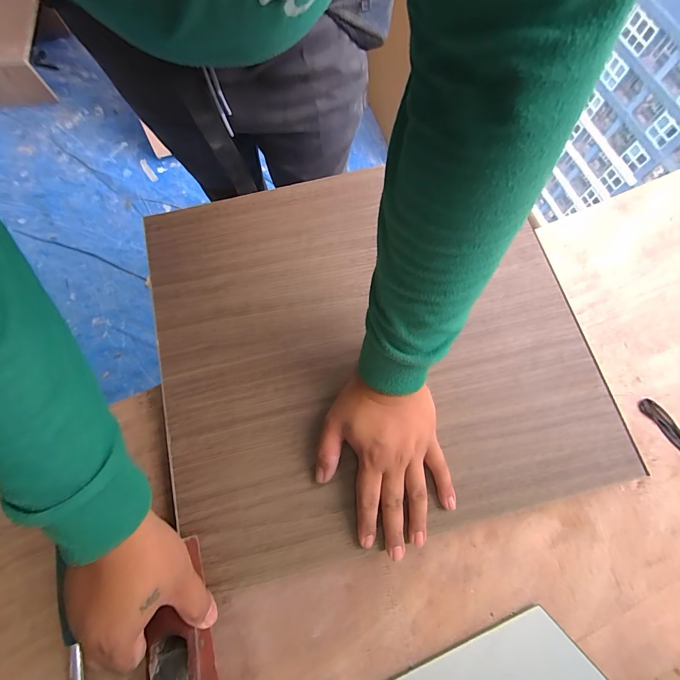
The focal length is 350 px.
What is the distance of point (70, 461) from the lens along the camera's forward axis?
0.789 ft

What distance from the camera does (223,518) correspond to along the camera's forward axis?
34.3 cm

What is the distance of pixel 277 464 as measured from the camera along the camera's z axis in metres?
0.358

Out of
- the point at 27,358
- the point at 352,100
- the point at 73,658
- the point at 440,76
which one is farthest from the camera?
the point at 352,100

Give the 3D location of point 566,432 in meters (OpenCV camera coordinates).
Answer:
(0.237, 0.096, 0.362)

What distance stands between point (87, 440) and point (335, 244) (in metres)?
0.316

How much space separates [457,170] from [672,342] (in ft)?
1.360

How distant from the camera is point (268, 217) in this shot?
1.435 ft

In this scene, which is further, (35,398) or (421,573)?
(421,573)

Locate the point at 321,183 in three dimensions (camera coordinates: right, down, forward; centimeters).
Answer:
(-2.3, -20.4, 45.0)

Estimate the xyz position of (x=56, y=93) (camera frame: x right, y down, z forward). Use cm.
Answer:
(-104.4, -90.9, 127.4)

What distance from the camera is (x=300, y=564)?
1.099 feet

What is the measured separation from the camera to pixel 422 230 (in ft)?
0.711

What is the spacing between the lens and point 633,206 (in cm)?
46.4

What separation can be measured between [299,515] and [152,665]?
0.537ft

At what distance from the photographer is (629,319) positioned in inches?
16.49

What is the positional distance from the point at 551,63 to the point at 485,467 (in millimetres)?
332

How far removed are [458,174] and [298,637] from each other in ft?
1.367

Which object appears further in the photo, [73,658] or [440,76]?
[73,658]

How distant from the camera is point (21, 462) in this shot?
0.226 m

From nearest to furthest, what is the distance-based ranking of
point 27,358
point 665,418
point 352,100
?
point 27,358
point 665,418
point 352,100

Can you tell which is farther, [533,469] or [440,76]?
[533,469]

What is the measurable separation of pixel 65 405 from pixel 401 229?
26.1cm
